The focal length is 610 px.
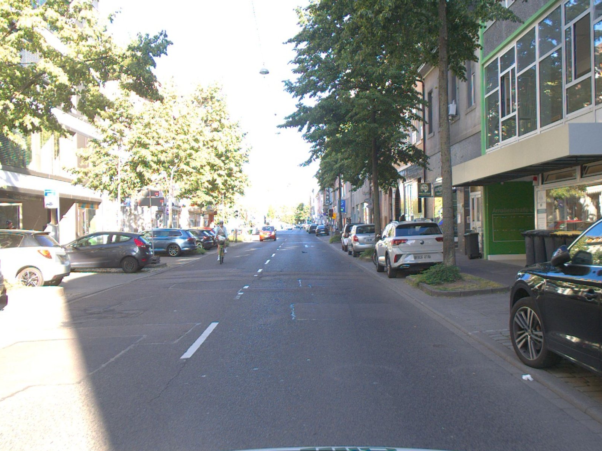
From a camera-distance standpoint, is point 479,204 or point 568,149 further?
point 479,204

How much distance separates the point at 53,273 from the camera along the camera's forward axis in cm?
1534

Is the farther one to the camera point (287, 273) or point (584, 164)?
point (287, 273)

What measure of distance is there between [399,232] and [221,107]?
3136 cm

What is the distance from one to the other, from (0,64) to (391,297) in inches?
381

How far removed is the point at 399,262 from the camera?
16.7 m

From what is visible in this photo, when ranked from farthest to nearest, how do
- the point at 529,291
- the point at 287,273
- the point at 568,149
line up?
1. the point at 287,273
2. the point at 568,149
3. the point at 529,291

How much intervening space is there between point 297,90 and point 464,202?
28.6ft

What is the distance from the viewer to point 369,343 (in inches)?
306

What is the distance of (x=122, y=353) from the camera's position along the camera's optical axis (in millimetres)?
7393

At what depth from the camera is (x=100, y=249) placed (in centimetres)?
2191

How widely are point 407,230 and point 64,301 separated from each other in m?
8.94

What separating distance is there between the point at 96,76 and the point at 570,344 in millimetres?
12721

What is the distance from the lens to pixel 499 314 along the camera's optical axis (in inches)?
379

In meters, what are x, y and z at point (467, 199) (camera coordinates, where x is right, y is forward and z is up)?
(6.71, 24.40, 0.99)

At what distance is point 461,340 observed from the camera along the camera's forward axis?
794 cm

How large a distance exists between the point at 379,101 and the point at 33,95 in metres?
13.8

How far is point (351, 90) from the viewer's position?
74.1 feet

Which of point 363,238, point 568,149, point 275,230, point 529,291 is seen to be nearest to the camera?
point 529,291

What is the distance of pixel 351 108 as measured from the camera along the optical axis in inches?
1050

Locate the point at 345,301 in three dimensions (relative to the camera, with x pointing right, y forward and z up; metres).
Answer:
(0.87, 11.87, -1.41)

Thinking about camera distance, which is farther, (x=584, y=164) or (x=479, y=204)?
(x=479, y=204)

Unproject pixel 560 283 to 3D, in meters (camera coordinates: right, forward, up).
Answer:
(2.52, 5.84, -0.54)
